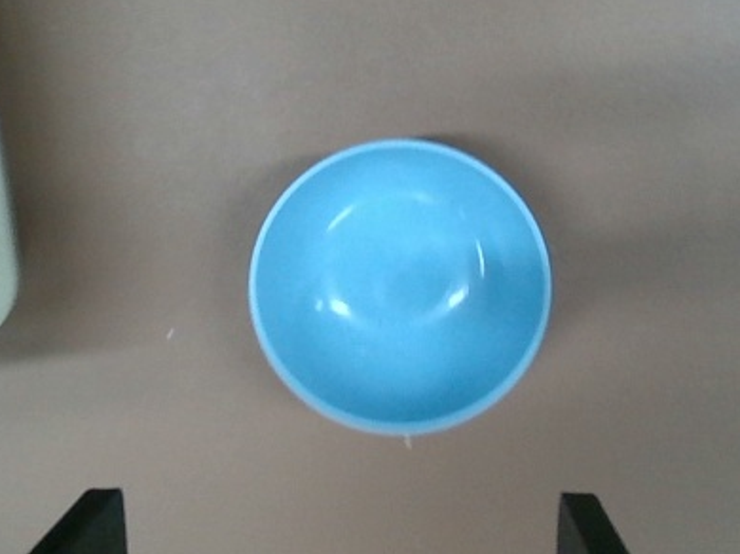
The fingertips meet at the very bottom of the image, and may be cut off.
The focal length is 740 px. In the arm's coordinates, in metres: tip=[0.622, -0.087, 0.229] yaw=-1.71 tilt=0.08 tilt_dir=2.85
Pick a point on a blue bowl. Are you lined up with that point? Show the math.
Blue bowl: at (401, 264)
Spot straight below the gripper: (371, 314)
Offset right in the picture ~ 0.015 m
Offset up in the picture ~ 0.024 m
Picture right, in the arm's axes = (cos(yaw), sin(yaw)) = (cos(-1.71), sin(-1.71)) = (-0.139, -0.990)
Picture up, in the arm's axes = (-sin(yaw), cos(yaw)) = (0.990, -0.139)
Move = offset right * picture right + offset up * picture up = 0.015 * (-0.139, -0.990) + 0.024 * (0.990, -0.139) = (0.022, -0.018) m
Goal = tip + move = (0.622, -0.087) + (0.022, -0.018) = (0.644, -0.105) m
Length of the move = sqrt(0.022**2 + (-0.018)**2) = 0.028 m
Lined up (within 0.02 m)? 0.028 >= 0.02, so no
